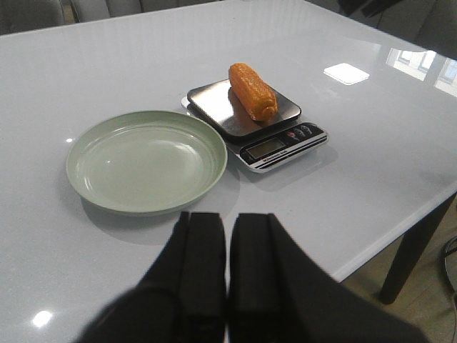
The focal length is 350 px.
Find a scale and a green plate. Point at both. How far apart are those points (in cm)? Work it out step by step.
Scale: pixel (268, 144), depth ≈ 48.0 cm
Green plate: pixel (150, 162), depth ≈ 46.3 cm
Gap in the image plane ≈ 16.1 cm
Depth gap = 48.0 − 46.3 = 1.7 cm
Straight-line distance = √(gap in the image plane² + depth gap²) = √(16.1² + 1.7²) = 16.2 cm
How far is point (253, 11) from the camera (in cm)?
97.9
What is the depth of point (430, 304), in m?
1.144
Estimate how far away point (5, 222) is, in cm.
38.6
